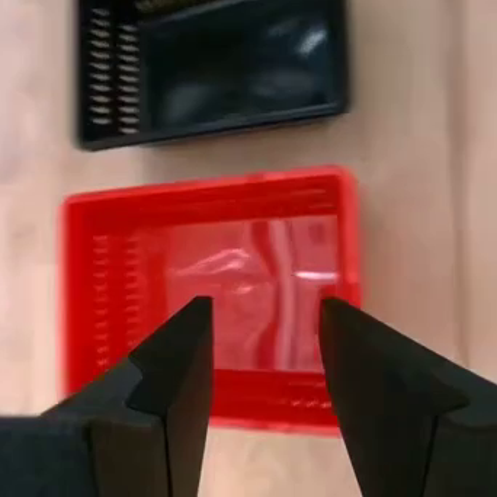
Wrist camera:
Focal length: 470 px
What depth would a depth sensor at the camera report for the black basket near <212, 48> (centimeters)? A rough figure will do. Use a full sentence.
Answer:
The estimated depth of the black basket near <212, 48> from the camera is 30cm.
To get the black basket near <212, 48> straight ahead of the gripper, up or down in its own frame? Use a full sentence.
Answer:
For pointing at the black basket near <212, 48>, the required vertical shift in the end effector's frame is up.
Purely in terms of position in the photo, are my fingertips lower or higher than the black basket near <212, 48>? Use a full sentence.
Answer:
The fingertips are lower in the photo.
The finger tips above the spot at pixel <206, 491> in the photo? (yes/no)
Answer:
Yes.
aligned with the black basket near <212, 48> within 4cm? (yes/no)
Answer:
no
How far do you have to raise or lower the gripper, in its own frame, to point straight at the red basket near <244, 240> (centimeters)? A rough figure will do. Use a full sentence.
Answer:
The TCP, moving up or down in the gripper frame to center on the red basket near <244, 240>, needs to go 4cm down.
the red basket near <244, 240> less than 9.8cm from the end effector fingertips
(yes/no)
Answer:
no
